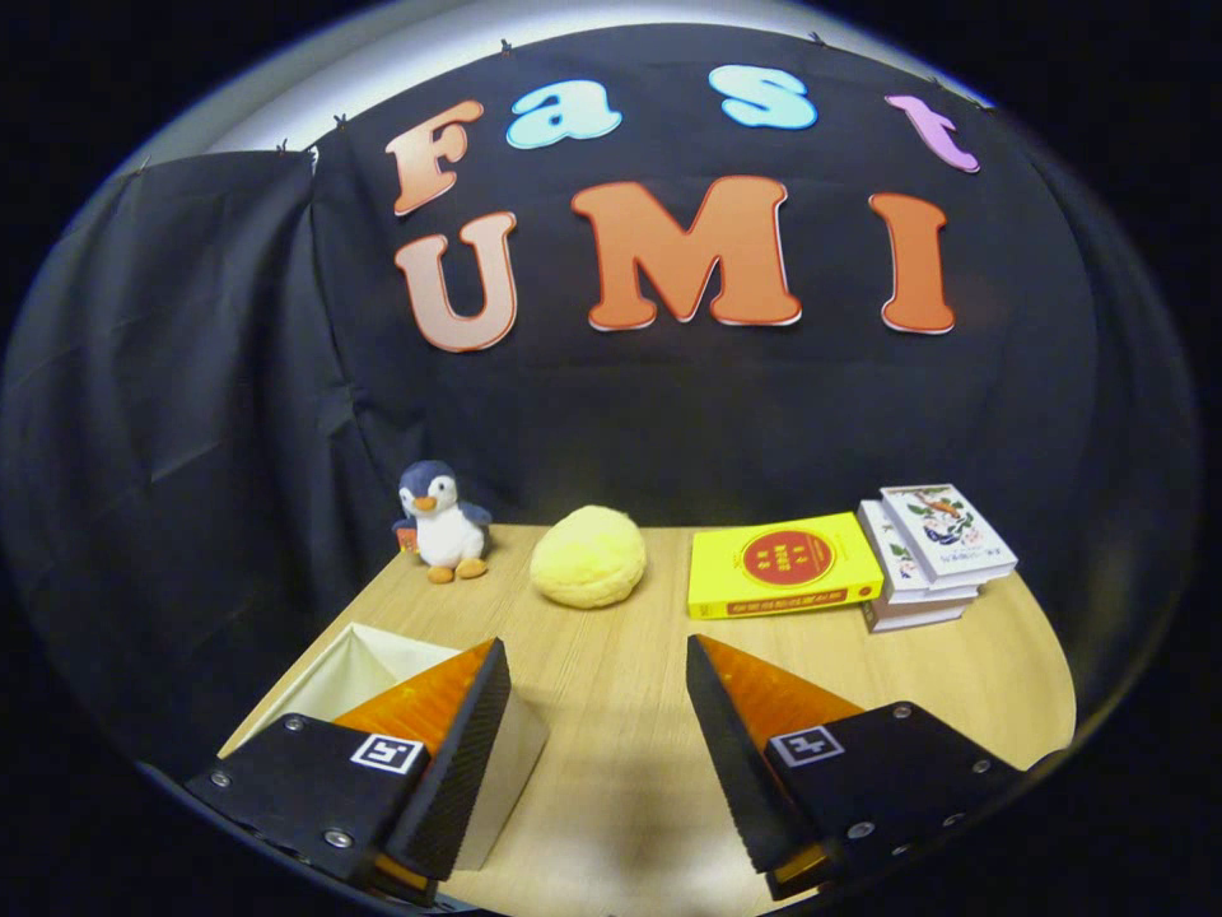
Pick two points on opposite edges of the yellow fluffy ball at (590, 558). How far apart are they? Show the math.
Actual span ≈ 15.4 cm
Endpoints: (538, 541), (643, 576)
Span in pixels = √((643 − 538)² + (576 − 541)²) = 111 px
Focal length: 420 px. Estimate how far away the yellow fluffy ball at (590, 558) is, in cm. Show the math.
Distance from the camera = focal length × actual span / span in pixels = 420 × 15.4 / 111 = 58.3 cm
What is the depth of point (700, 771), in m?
0.302
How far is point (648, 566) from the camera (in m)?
0.653
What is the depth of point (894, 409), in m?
0.572
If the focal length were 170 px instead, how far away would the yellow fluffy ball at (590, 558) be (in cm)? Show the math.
Distance from the camera = focal length × actual span / span in pixels = 170 × 15.4 / 111 = 23.6 cm
